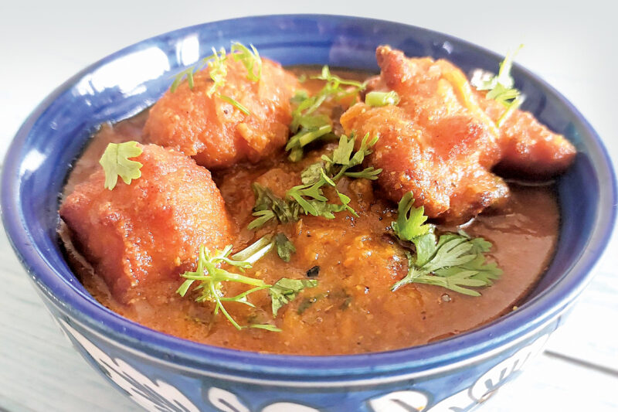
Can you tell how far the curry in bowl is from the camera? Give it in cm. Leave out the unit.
22.5
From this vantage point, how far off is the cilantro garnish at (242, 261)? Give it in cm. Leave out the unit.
21.4
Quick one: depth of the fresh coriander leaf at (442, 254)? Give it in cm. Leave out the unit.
21.9
